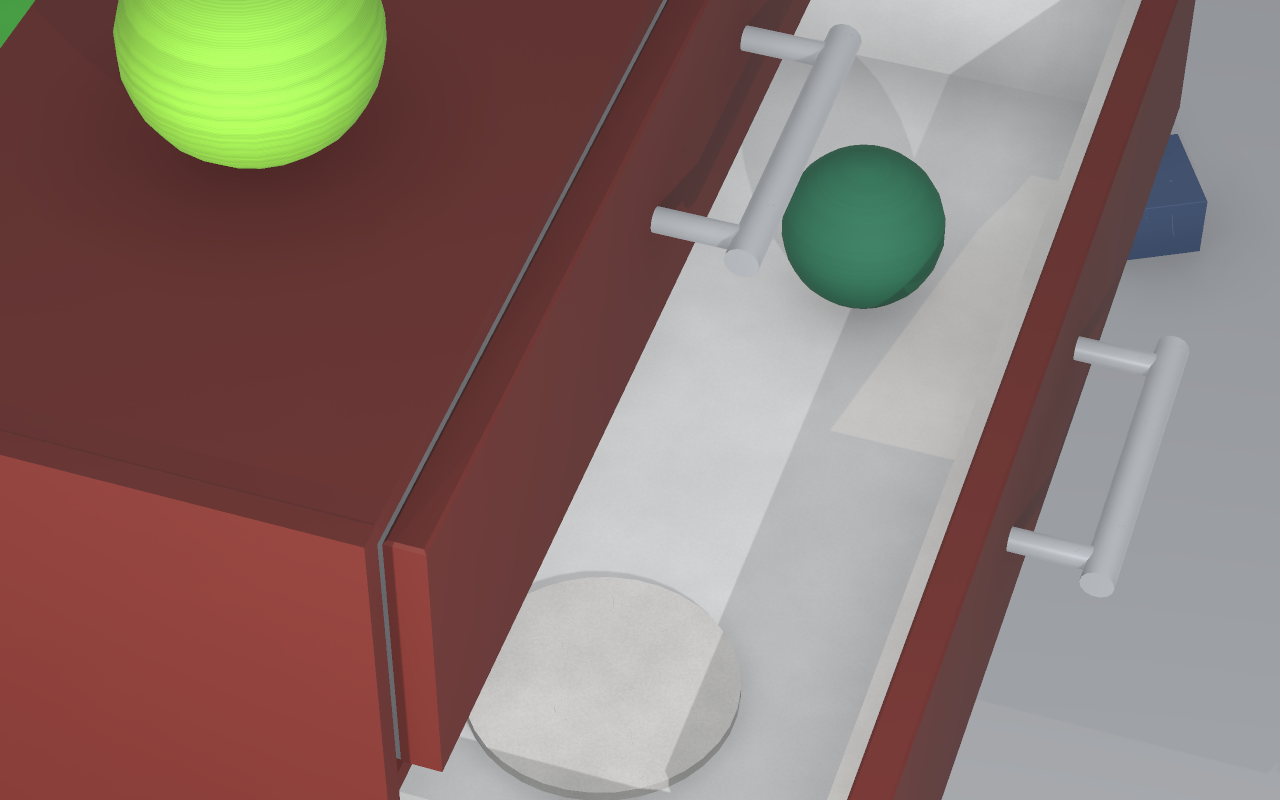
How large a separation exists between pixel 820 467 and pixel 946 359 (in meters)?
0.068

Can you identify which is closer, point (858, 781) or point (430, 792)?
point (858, 781)

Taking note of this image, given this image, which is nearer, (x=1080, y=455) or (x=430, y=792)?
(x=430, y=792)

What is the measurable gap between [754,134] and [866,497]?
7.29 inches

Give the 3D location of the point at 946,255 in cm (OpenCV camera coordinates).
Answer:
(10.9, -5.1, 119.6)

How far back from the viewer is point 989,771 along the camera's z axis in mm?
1175

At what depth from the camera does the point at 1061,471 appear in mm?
1275

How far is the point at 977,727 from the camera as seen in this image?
3.901 feet

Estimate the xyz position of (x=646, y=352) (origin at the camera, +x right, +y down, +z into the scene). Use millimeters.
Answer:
(2, -16, 1163)

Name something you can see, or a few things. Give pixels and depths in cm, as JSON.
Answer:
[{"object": "coaster", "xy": [608, 690], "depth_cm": 105.2}]

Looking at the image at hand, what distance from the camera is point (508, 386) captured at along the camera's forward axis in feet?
2.909

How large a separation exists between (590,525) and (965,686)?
0.151 metres

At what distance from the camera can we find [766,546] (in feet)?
3.608

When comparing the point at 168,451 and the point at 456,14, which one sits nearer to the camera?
the point at 168,451

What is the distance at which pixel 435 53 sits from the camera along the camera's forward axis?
0.967 m

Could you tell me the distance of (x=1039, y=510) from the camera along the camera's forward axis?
1107mm

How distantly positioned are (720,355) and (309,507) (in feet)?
1.114

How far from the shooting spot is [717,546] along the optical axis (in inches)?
43.30
